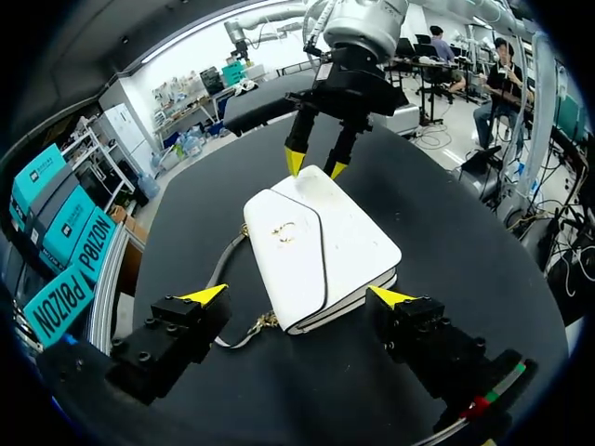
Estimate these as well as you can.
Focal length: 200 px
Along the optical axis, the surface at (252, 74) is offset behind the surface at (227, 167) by 290.6 cm.
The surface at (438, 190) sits 26.5 cm from the camera.
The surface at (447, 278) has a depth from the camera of 18.2 cm.
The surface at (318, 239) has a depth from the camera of 21.2 cm.
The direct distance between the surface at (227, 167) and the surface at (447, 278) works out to 57.3 cm.
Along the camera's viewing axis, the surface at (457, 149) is 135.9 cm out.
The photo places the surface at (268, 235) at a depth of 24.3 cm.
